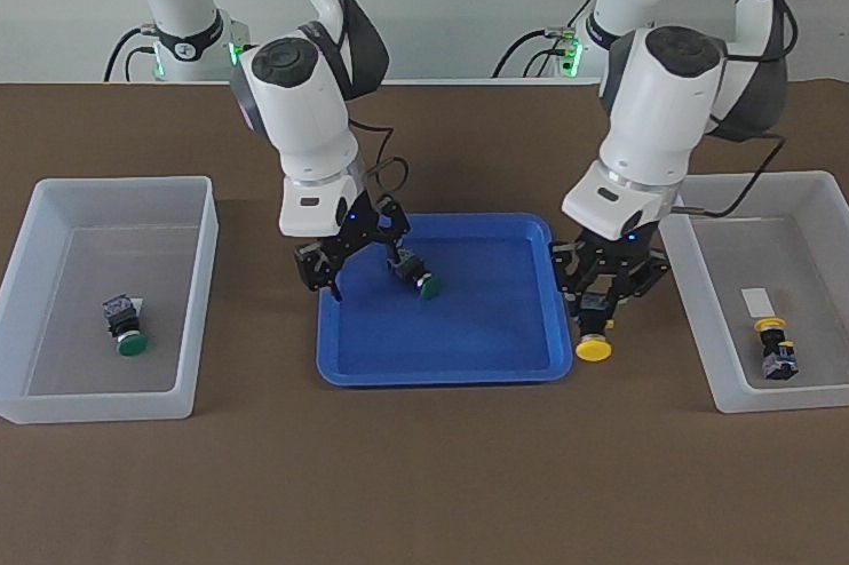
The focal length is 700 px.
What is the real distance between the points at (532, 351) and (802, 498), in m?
0.360
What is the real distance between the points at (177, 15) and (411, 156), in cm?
48.5
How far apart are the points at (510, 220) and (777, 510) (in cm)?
49.8
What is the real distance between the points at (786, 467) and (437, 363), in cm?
44.8
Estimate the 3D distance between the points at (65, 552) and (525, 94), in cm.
95.3
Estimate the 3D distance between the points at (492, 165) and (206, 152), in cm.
46.5
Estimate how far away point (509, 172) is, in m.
1.135
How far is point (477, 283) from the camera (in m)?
1.007
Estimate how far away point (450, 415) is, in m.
0.894
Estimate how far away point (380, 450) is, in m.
0.866
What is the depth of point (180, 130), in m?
1.173
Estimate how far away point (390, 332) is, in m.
0.961
